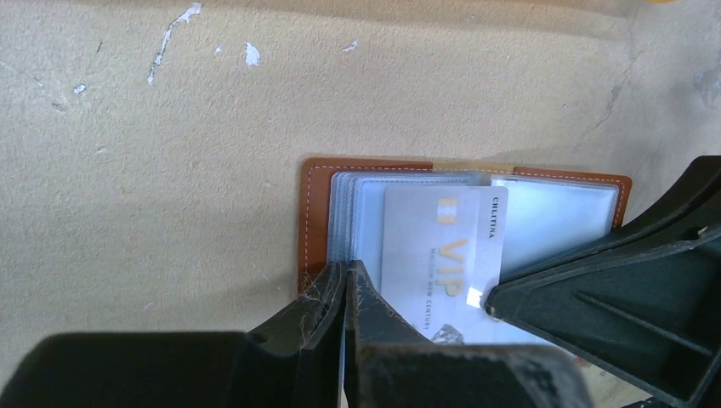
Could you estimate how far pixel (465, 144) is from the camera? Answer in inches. In this image, the depth of pixel (465, 144) is roughly 6.6 in.
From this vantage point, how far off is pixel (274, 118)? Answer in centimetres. Pixel (274, 118) lies at roughly 13.5 cm from the camera.
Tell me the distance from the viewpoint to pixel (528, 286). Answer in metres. The range from the camera to pixel (528, 286) is 0.156 m.
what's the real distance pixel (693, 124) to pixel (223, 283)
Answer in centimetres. Pixel (223, 283) lies at a distance from pixel (693, 124) of about 28.8 cm.
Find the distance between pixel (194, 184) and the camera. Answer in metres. From the lens, pixel (194, 184) is about 0.130 m away.
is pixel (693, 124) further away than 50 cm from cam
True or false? false
